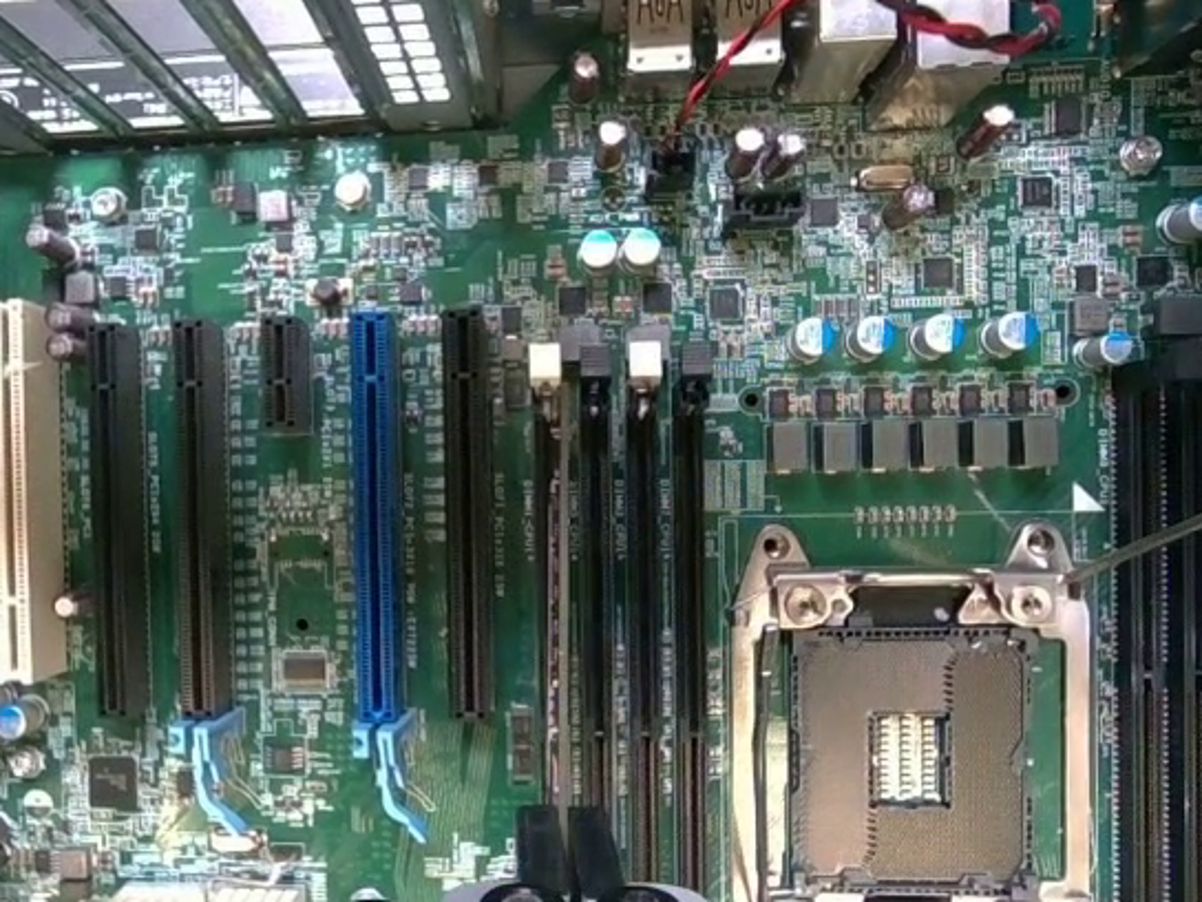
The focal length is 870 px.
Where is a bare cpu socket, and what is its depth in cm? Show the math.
Position in the image: (911, 739)
Edge pixels: (734, 736), (1090, 736)
Size in the image = 1090 - 734 = 356 px
Actual size ≈ 7.7 cm
Depth = focal length * actual size / size in the image = 870 * 7.7 / 356 = 18.8 cm
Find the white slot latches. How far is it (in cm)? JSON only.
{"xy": [549, 361], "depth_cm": 17.9}
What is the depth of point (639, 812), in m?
0.194
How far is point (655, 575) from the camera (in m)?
0.193
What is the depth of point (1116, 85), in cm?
18.5
